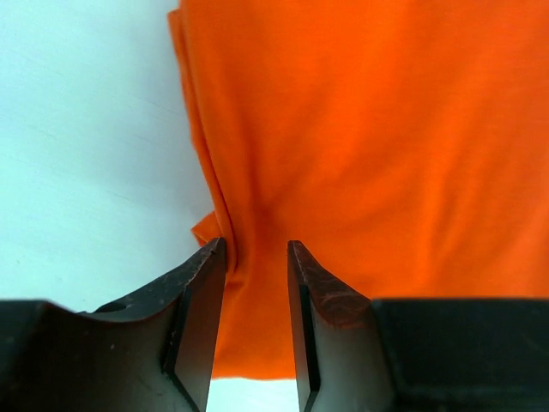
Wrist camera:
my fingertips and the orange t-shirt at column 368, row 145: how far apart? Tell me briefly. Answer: The orange t-shirt at column 368, row 145 is 0.073 meters away.
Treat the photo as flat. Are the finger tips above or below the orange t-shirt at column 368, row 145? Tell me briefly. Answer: The finger tips appear below the orange t-shirt at column 368, row 145 in the photo.
